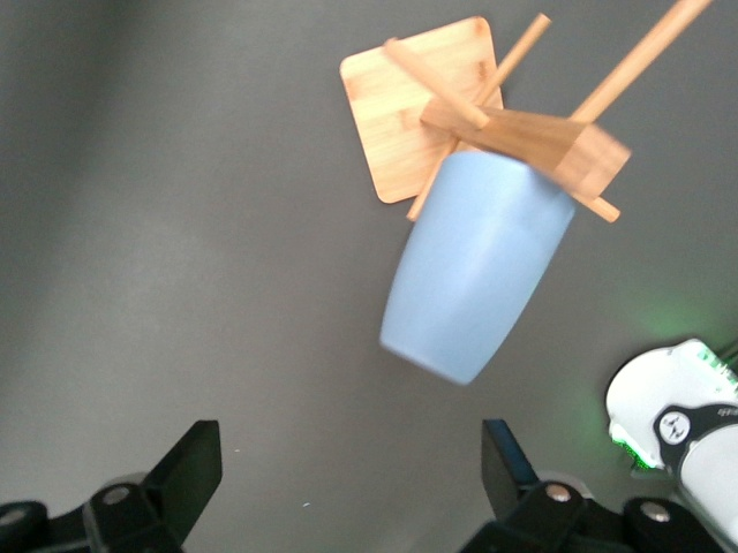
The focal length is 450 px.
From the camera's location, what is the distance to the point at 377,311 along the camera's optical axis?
0.581m

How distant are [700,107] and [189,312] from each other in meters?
0.657

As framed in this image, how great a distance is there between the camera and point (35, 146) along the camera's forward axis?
474mm

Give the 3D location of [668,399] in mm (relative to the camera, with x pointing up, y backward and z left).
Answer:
(-156, -569, -381)

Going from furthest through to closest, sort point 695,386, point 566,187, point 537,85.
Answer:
1. point 695,386
2. point 537,85
3. point 566,187

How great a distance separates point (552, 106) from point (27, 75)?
0.554m

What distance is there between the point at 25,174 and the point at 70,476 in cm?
44.2

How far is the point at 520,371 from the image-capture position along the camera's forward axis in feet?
2.084

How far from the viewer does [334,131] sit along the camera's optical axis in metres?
0.491

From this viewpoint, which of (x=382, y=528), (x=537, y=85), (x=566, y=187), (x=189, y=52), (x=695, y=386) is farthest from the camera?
(x=382, y=528)

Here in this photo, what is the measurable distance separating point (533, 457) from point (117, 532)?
2.362 ft

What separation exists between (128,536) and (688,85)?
638mm

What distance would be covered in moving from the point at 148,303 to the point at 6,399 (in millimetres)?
249

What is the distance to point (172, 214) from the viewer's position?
1.684 feet

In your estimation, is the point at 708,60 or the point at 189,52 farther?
the point at 708,60

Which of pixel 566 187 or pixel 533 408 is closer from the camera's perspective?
pixel 566 187

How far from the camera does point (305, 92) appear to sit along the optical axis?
473mm

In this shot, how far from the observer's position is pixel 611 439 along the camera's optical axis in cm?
69.8

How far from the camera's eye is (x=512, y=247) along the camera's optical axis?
0.213 m

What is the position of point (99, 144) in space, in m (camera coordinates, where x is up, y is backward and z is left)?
(0.145, -0.478, 0.295)

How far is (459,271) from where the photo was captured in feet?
0.708

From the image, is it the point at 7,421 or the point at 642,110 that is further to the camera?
the point at 7,421

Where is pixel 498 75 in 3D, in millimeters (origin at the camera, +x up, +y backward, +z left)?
(210, -459, -131)
